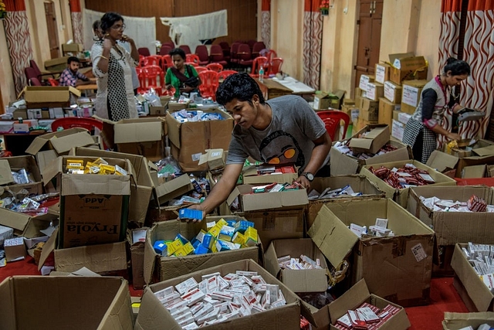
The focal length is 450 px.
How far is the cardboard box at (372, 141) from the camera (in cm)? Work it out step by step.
Endpoints: (354, 152), (388, 125)
Physical span: about 34.2 cm
Span in pixels = sqrt((388 - 354)^2 + (152 - 125)^2) = 43 px
Distance = focal length * physical span / span in pixels = 450 * 34.2 / 43 = 357.9 cm
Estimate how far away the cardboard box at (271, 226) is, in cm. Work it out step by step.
Endpoints: (237, 213), (305, 207)
Physical span: about 36.7 cm
Span in pixels = sqrt((305 - 237)^2 + (213 - 207)^2) = 68 px
Distance = focal length * physical span / span in pixels = 450 * 36.7 / 68 = 242.9 cm
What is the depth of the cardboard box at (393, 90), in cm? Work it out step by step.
Endpoints: (392, 82), (392, 103)
Physical span: about 26.8 cm
Span in pixels = 103 - 82 = 21 px
Distance = focal length * physical span / span in pixels = 450 * 26.8 / 21 = 574.3 cm
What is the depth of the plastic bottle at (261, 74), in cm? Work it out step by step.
Endpoints: (261, 64), (261, 82)
Physical span: about 37.4 cm
Span in pixels = 82 - 64 = 18 px
Distance = focal length * physical span / span in pixels = 450 * 37.4 / 18 = 935.0 cm
